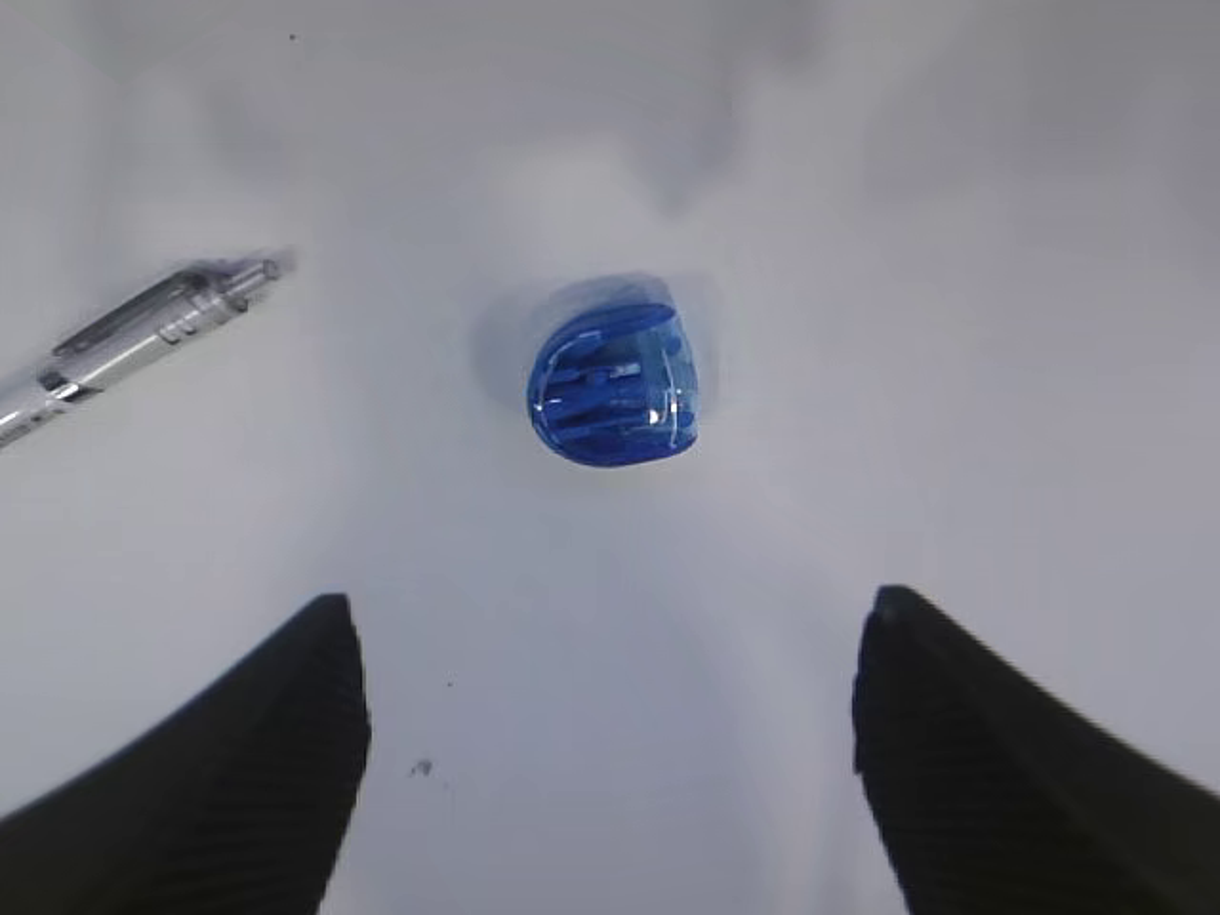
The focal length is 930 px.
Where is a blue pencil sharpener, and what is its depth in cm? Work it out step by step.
Location: (614, 391)
Edges: (526, 398), (694, 374)
Span in the image = √((694 - 526)² + (398 - 374)²) = 170 px
Actual span ≈ 4.0 cm
Distance = focal length · actual span / span in the image = 930 · 4.0 / 170 = 21.9 cm
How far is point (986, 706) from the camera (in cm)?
8.8
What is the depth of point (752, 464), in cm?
24.4
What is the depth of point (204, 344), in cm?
23.5
